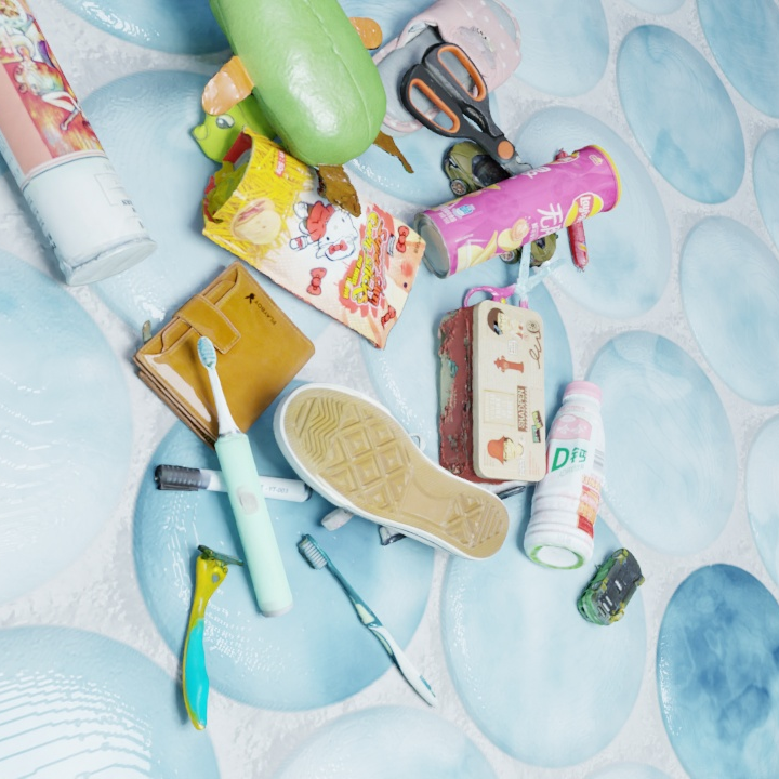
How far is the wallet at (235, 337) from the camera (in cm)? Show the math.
Edge pixels: (172, 412), (279, 307)
Actual span across the line of sight ~ 12.2 cm
Span in pixels = sqrt((279 - 172)**2 + (412 - 307)**2) = 150 px
Focal length ~ 990 px
Depth = focal length * actual span / span in pixels = 990 * 12.2 / 150 = 80.5 cm
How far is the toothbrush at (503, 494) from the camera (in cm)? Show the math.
Edge pixels: (378, 536), (528, 486)
Actual span across the line of sight ~ 14.8 cm
Span in pixels = sqrt((528 - 378)**2 + (536 - 486)**2) = 158 px
Depth = focal length * actual span / span in pixels = 990 * 14.8 / 158 = 92.7 cm
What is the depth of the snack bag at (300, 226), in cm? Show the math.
Edge pixels: (212, 176), (407, 299)
Actual span across the line of sight ~ 20.5 cm
Span in pixels = sqrt((407 - 212)**2 + (299 - 176)**2) = 231 px
Depth = focal length * actual span / span in pixels = 990 * 20.5 / 231 = 87.9 cm
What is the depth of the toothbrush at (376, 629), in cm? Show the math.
Edge pixels: (300, 538), (436, 701)
Actual span across the line of sight ~ 17.9 cm
Span in pixels = sqrt((436 - 300)**2 + (701 - 538)**2) = 212 px
Depth = focal length * actual span / span in pixels = 990 * 17.9 / 212 = 83.6 cm
